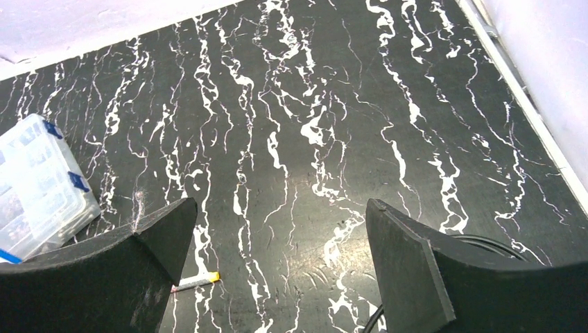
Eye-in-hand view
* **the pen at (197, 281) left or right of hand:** left
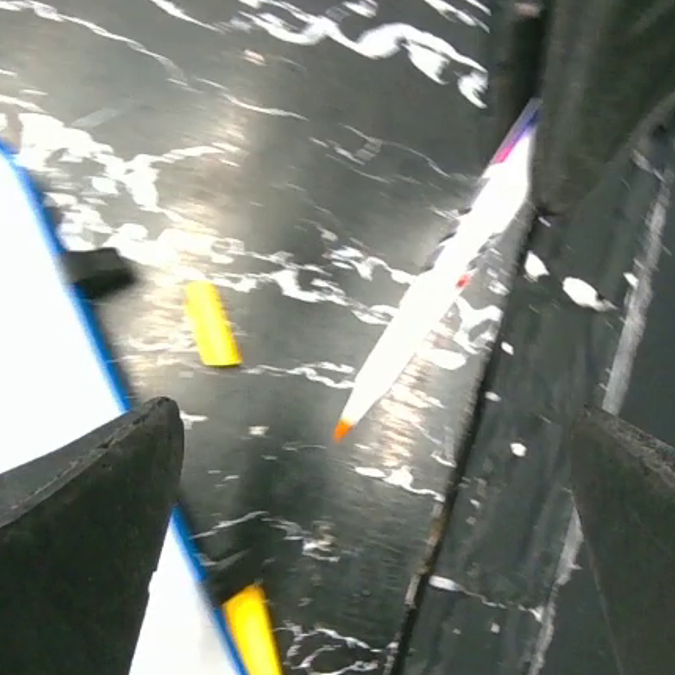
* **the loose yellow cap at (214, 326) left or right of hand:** left
